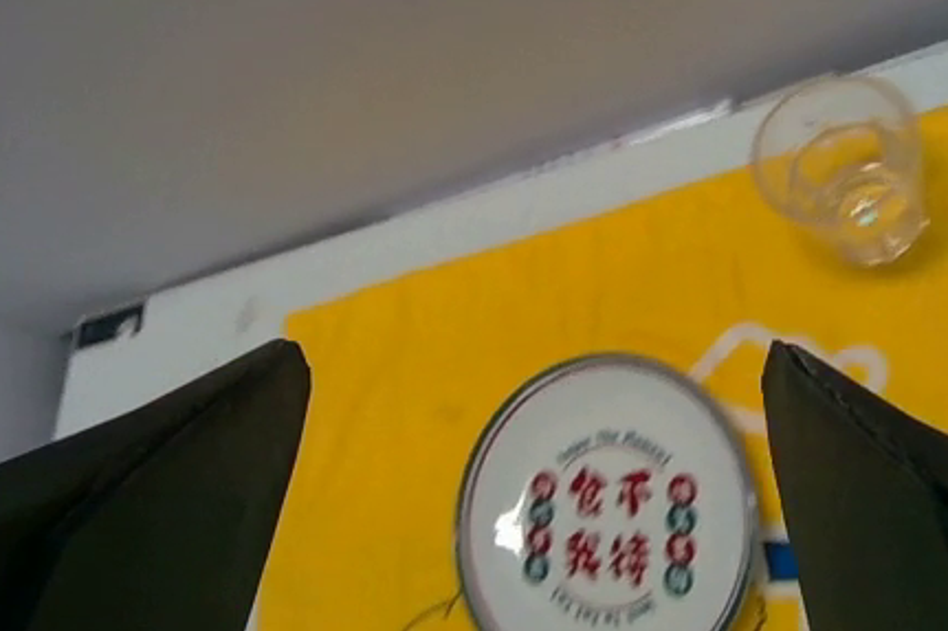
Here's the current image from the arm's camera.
Must the end effector translate rightward to align with the cup? Yes or no?
Yes
the depth at the cup?
I'd estimate 48 cm.
